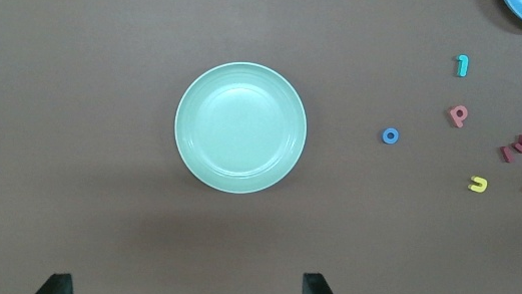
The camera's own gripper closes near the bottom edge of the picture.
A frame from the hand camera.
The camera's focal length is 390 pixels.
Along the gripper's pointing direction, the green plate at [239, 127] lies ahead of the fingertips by forty-four centimetres.
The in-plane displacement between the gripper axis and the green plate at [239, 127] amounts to five centimetres right and three centimetres up.
